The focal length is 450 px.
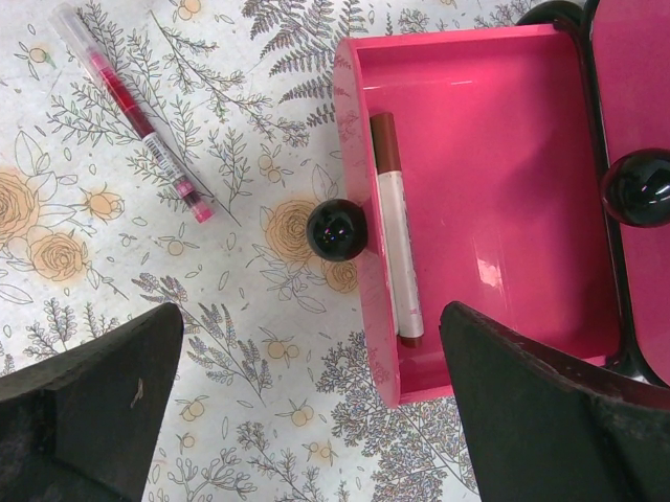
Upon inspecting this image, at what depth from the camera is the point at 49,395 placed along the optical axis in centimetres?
7.3

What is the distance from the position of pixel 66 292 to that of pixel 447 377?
214 mm

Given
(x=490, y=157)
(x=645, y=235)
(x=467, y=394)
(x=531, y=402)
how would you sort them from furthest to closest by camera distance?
(x=490, y=157), (x=645, y=235), (x=467, y=394), (x=531, y=402)

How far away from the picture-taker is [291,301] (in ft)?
0.954

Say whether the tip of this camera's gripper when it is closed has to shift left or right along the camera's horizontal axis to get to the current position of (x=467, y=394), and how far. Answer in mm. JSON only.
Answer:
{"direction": "right", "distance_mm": 44}

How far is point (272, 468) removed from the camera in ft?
0.936

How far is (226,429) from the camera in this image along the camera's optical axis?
277 millimetres

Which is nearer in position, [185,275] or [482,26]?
[185,275]

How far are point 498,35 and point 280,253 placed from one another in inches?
6.67

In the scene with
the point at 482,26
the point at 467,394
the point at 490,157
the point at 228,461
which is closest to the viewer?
the point at 467,394

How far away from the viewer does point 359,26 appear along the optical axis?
308 mm

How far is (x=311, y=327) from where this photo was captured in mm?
295

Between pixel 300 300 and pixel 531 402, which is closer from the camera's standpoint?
pixel 531 402

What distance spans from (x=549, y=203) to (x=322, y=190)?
5.30 inches

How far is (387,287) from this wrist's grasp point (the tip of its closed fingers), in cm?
6.1

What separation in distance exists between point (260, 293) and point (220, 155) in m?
0.090

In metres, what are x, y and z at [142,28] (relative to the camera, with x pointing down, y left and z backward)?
(-0.133, 0.115, -0.264)

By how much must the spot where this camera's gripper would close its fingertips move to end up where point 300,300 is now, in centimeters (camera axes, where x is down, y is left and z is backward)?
(1.2, 1.4, -14.4)

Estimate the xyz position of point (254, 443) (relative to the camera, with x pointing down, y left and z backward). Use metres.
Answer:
(0.122, 0.051, -0.282)

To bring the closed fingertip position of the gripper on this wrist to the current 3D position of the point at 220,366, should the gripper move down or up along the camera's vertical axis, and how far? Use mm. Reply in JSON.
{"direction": "down", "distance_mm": 52}

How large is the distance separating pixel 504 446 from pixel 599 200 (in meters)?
0.208

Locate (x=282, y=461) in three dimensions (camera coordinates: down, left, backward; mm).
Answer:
(136, 34, -287)

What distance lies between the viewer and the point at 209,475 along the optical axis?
0.273 m

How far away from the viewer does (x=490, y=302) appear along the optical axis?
0.832 feet

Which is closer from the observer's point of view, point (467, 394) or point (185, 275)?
point (467, 394)

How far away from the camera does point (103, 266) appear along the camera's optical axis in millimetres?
256
